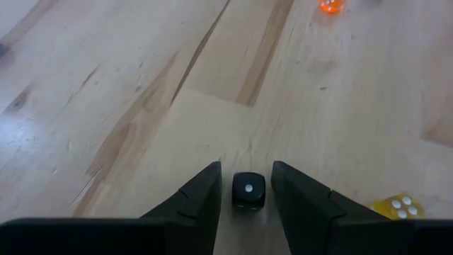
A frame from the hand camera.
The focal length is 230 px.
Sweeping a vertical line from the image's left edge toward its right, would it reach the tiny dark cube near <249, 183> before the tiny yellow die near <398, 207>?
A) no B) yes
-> B
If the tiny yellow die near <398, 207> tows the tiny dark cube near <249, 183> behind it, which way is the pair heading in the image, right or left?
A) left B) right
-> B
